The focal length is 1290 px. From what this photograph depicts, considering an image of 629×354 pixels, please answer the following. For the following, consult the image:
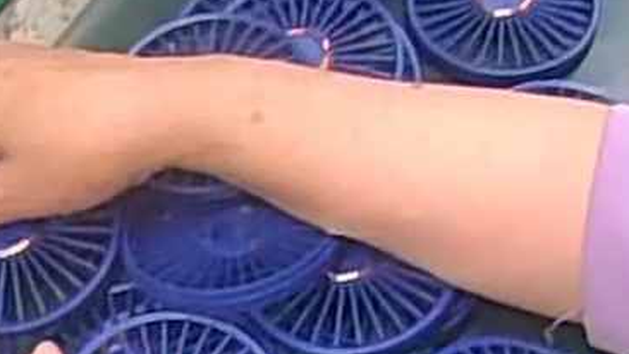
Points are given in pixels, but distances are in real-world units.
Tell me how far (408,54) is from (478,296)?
13.4 centimetres

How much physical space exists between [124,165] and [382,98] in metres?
0.098

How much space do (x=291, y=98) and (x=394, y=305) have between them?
91mm

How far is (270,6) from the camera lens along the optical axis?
577mm

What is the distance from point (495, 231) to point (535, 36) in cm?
15.0

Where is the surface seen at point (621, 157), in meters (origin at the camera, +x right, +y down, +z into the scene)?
(0.111, -0.007, 0.466)

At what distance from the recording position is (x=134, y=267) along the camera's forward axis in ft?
1.633

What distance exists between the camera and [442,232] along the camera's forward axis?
1.551 ft

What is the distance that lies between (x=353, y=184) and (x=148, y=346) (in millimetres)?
99

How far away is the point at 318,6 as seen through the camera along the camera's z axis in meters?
0.575

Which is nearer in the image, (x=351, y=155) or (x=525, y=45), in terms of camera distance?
(x=351, y=155)

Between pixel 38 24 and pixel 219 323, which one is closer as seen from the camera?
pixel 219 323

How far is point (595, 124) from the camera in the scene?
48.4cm

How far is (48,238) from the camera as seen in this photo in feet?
1.654

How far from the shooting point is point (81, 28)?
605mm

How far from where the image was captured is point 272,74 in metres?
0.479

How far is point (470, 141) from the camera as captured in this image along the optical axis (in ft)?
1.571

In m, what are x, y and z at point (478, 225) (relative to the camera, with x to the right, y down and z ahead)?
(0.060, 0.018, 0.471)

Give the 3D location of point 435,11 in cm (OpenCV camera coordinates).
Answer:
(5.6, -7.6, 59.8)

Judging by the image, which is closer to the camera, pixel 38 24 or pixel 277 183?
pixel 277 183

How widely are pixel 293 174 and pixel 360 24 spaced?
0.412ft
